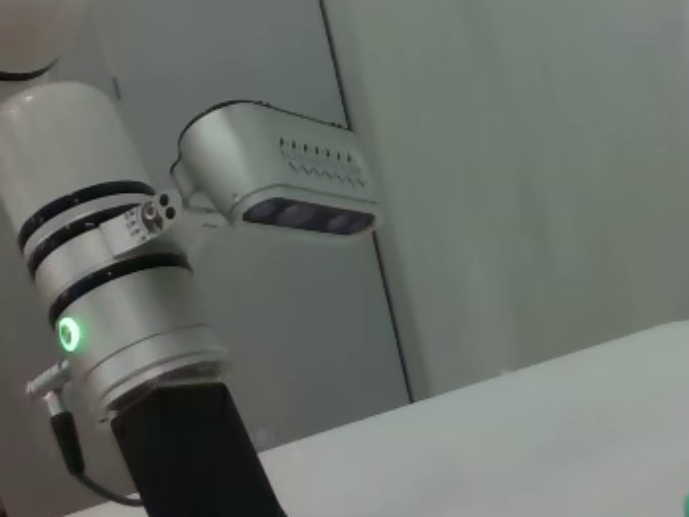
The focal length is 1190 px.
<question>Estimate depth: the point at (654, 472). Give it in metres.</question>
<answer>0.619</answer>
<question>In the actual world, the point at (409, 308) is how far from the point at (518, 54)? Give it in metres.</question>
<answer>0.646</answer>
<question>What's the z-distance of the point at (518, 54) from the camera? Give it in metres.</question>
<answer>1.238</answer>
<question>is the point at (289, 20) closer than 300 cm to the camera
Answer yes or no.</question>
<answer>yes</answer>
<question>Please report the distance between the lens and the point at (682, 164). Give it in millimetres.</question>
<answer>1008</answer>
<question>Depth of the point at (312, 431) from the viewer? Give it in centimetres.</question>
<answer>187.6</answer>
